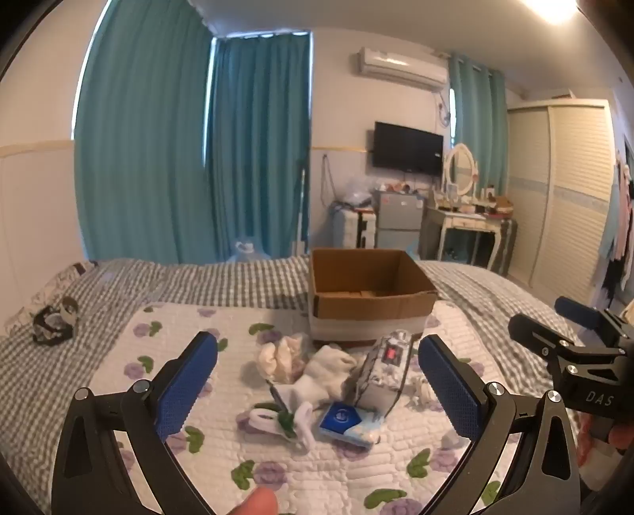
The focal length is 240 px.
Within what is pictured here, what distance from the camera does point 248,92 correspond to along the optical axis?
176.3 cm

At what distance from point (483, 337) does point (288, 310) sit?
425 millimetres

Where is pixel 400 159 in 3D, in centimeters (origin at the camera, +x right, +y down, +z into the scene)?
(77.3, -97.0, 196.5)

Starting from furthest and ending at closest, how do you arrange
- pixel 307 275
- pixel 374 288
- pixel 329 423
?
pixel 307 275 → pixel 374 288 → pixel 329 423

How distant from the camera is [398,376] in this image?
0.870 ft

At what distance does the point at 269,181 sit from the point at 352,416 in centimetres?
209.9

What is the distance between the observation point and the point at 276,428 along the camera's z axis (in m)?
0.24

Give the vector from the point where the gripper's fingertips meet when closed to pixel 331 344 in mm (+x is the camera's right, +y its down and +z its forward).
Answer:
(28, 96, 265)

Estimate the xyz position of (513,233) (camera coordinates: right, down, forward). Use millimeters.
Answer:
(2028, -340, 1867)

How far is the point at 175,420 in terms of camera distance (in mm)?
65

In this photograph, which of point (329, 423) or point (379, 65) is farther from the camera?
point (379, 65)

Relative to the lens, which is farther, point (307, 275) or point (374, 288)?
point (307, 275)

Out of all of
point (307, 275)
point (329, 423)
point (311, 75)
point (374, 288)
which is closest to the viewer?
point (329, 423)

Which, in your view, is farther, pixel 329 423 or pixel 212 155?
pixel 212 155

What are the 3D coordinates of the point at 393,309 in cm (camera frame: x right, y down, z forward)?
(12.6, 6.8, 37.5)

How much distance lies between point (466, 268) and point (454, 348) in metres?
0.42

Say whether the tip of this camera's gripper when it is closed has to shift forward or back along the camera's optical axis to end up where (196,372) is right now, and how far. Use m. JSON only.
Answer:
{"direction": "back", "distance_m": 0.045}

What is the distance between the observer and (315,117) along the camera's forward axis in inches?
74.04

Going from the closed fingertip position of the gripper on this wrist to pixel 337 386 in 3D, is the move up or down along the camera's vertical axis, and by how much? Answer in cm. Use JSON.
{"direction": "down", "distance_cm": 12.7}

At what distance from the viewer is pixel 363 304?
0.36 meters

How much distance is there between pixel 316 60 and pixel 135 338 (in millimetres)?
2433

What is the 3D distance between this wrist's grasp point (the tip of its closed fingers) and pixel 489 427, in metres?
0.10

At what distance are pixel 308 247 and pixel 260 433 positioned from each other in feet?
6.88

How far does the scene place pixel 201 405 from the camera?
0.967 ft

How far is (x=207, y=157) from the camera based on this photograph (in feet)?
6.15

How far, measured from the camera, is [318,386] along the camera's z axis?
30.5 cm

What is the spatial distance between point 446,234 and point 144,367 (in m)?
2.45
